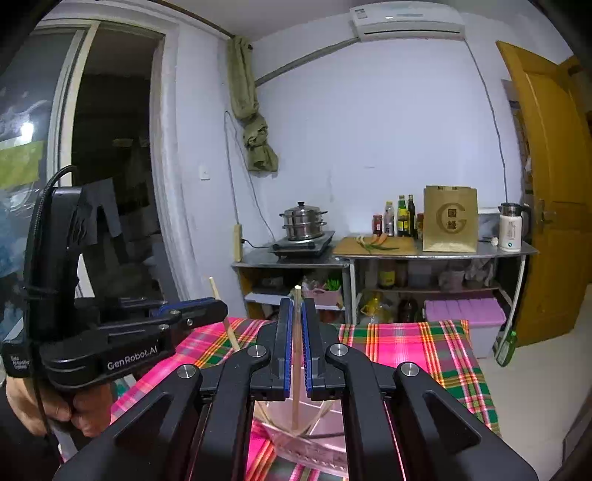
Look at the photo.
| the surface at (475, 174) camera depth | 107.5 centimeters |
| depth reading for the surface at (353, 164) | 141.8 centimeters |
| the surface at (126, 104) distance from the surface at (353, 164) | 280.1 centimeters |
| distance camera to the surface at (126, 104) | 181.1 centimeters |
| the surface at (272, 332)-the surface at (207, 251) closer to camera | the surface at (272, 332) |
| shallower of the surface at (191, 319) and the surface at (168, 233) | the surface at (191, 319) |
